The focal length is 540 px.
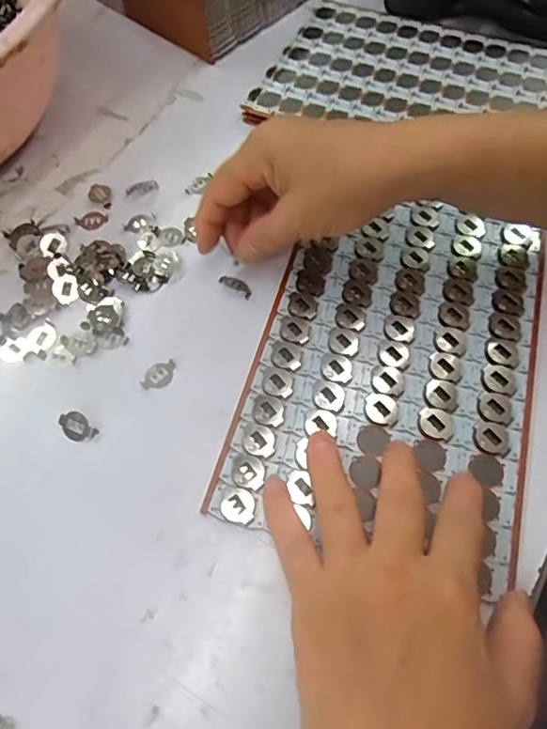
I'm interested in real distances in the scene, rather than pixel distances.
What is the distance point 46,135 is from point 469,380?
0.362m

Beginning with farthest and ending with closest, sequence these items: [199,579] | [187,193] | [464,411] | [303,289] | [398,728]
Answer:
[187,193]
[303,289]
[464,411]
[199,579]
[398,728]

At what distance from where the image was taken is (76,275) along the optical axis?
1.151 feet

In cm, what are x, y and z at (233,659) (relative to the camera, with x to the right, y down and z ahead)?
(-1.9, 13.8, 25.0)

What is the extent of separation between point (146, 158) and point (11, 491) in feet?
0.832

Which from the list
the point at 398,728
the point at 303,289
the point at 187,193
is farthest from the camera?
the point at 187,193

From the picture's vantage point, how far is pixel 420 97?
0.408 metres

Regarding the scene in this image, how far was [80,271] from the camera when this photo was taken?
0.352 metres

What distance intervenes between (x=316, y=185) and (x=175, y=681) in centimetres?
25.3

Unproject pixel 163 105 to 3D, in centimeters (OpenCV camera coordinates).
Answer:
(-8.9, -20.8, 43.0)

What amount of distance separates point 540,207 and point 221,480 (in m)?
0.226

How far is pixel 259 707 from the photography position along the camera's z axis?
0.241 metres

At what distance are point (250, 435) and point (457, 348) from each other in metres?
0.131

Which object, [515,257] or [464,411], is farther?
[515,257]

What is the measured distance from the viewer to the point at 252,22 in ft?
1.512

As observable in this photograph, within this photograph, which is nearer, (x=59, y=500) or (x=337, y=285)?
(x=59, y=500)

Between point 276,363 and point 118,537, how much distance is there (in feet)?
0.419

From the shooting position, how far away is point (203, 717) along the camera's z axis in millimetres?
241

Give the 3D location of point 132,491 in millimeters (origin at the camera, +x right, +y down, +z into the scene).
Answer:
(-76, 69, 289)

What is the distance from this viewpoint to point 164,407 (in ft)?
1.022

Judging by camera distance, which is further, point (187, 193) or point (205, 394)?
point (187, 193)

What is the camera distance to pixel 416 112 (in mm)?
404

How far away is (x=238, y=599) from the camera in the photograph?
261 mm
